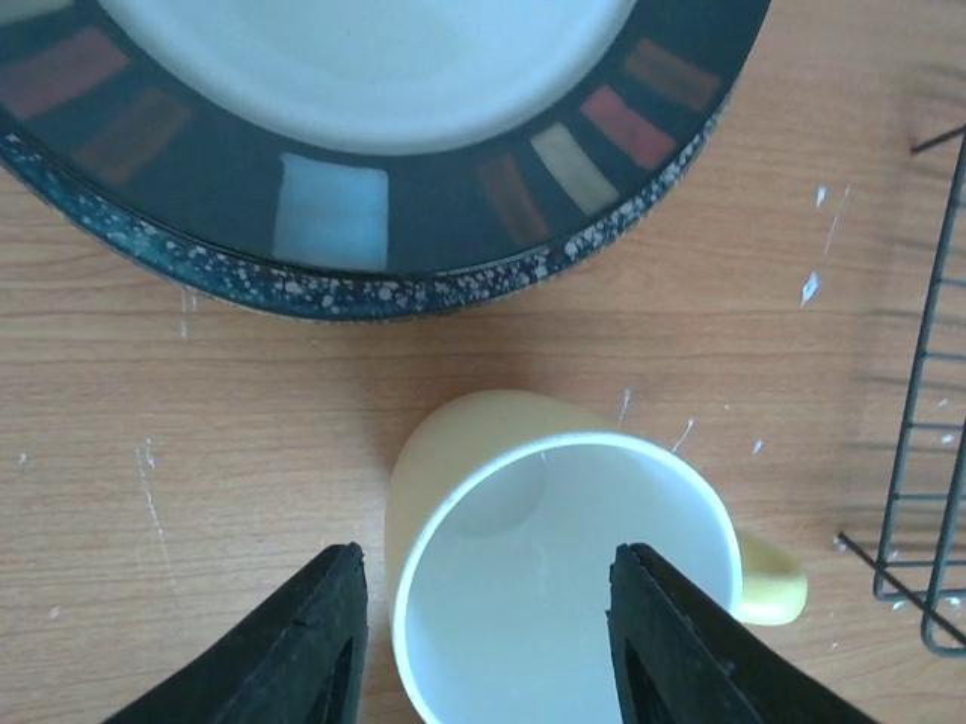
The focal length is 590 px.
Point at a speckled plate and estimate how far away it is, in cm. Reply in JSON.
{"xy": [397, 217], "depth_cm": 15.0}
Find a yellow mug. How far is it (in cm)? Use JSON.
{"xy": [518, 493], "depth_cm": 22.4}
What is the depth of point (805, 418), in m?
0.259
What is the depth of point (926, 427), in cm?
27.3
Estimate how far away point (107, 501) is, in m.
0.200
